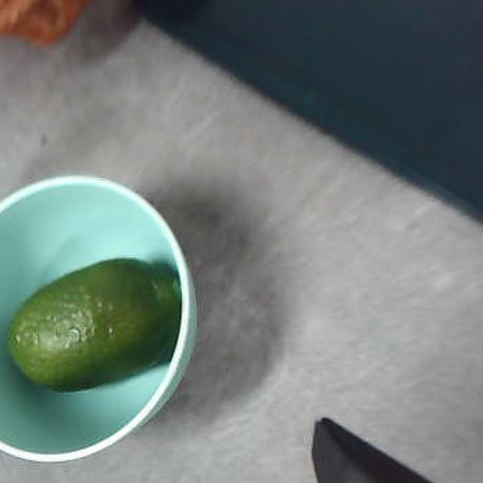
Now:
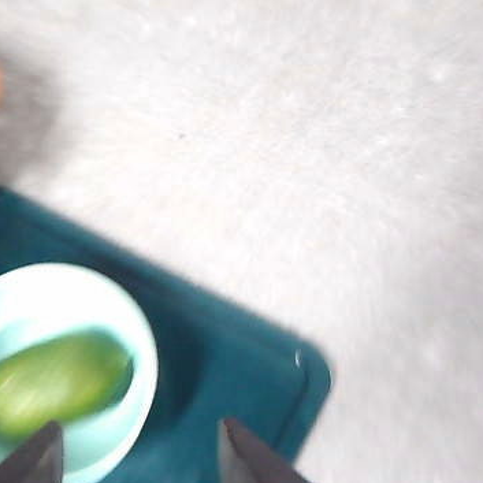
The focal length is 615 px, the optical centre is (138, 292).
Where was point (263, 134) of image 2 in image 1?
out of view
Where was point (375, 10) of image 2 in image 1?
out of view
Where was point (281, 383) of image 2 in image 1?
out of view
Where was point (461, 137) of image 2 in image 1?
out of view
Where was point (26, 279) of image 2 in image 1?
out of view
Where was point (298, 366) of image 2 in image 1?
out of view
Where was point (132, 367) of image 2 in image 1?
out of view
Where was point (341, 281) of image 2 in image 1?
out of view
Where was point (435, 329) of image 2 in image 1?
out of view
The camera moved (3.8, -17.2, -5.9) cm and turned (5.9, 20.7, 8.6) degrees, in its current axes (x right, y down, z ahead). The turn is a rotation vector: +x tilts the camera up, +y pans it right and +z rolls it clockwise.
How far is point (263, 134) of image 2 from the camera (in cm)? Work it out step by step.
In image 1: out of view, so can't triangulate
Depth by eye ~ 40.7 cm
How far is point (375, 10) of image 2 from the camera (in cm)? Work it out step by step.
In image 1: out of view, so can't triangulate
Depth by eye ~ 42.2 cm
